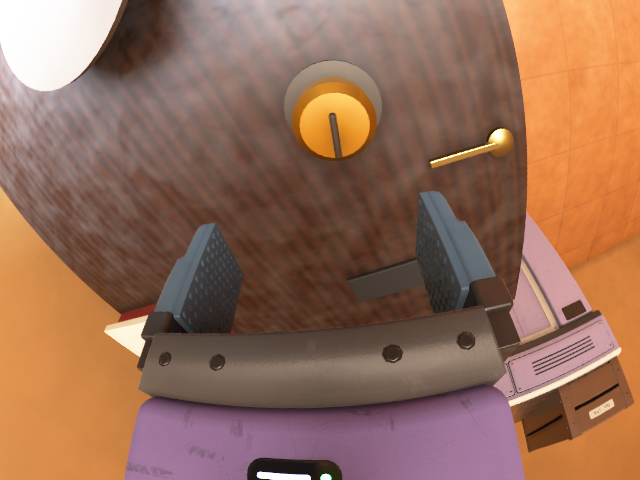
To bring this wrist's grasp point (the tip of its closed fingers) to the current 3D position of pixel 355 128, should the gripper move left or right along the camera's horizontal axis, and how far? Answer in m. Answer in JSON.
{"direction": "right", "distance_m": 0.027}

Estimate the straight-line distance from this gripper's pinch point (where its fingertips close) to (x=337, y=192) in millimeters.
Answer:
201

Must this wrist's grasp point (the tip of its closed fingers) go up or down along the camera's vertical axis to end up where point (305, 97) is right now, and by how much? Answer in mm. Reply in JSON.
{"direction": "up", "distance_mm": 106}

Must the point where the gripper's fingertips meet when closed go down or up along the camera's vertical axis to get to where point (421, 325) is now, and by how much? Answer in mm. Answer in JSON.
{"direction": "down", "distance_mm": 21}

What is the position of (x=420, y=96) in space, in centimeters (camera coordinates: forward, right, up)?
(24.5, 10.1, 14.4)

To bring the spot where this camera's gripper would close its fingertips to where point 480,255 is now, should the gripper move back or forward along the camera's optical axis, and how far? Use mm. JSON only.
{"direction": "back", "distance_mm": 50}

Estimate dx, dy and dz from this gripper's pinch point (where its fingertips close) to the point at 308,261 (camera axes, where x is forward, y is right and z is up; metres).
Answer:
(0.269, -0.017, -0.031)

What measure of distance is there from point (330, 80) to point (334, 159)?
2.58 inches

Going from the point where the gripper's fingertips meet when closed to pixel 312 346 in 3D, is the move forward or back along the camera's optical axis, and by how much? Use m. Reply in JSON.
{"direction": "back", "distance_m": 0.068}

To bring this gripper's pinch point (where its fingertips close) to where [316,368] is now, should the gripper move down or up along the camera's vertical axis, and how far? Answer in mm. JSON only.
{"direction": "down", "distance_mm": 30}

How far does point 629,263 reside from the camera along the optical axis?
4.073 ft

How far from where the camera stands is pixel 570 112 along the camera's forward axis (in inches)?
33.61

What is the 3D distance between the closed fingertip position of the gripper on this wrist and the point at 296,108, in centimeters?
12.3

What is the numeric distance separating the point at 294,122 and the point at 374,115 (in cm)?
6.3

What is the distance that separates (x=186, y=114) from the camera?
0.258 meters

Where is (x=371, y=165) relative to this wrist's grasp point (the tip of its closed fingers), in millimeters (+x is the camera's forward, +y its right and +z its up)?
(168, 57, 81)

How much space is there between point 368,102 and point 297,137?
0.206 ft

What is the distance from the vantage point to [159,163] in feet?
0.971

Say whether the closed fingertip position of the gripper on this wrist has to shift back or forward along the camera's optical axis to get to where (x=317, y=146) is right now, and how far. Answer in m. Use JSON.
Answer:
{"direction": "forward", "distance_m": 0.084}

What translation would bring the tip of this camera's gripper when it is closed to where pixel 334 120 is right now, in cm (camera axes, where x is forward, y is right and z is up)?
(4.4, 0.9, 7.9)
